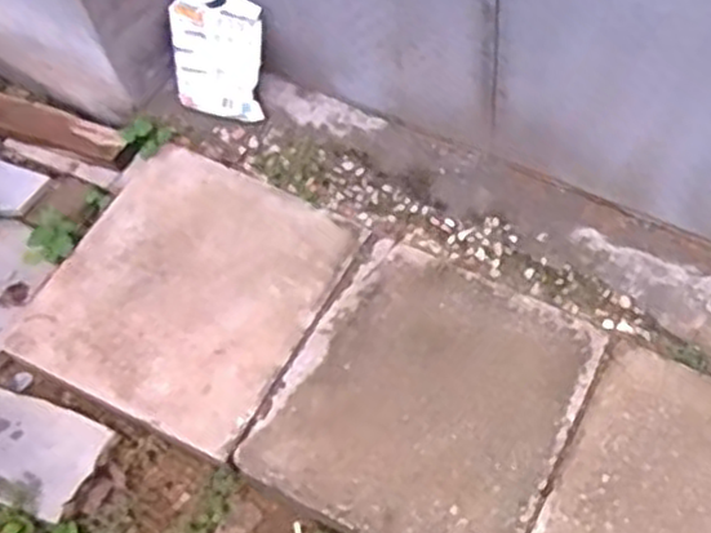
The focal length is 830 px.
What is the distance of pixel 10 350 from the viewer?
1647 millimetres

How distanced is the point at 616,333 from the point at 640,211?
252 millimetres

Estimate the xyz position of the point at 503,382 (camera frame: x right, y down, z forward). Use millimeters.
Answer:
(271, 211, 1503)

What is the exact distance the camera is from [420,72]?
1.606 meters

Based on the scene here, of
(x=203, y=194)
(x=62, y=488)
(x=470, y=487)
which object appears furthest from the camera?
(x=203, y=194)

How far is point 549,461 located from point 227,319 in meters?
0.651

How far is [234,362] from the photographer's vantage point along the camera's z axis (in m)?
1.590

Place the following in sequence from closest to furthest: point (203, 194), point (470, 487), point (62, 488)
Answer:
point (470, 487), point (62, 488), point (203, 194)

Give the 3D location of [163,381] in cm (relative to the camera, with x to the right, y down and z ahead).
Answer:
(-33.3, 20.2, 158.1)

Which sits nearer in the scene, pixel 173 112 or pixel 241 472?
pixel 241 472

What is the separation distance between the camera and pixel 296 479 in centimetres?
146.2

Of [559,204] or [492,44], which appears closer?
[492,44]

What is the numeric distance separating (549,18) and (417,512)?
0.843 meters

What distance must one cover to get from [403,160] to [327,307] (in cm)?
35.1

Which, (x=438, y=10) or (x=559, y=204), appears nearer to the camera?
(x=438, y=10)

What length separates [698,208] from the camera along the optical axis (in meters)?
1.484

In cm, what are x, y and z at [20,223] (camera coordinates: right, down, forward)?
(-64.5, -8.7, 177.0)

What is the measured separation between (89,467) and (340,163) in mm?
730

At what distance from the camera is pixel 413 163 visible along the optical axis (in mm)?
1719

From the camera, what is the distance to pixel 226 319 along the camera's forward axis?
163.5 cm

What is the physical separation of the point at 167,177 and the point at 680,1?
1.084m

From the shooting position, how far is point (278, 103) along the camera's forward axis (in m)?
1.788

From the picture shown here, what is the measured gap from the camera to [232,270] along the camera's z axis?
170.3 centimetres
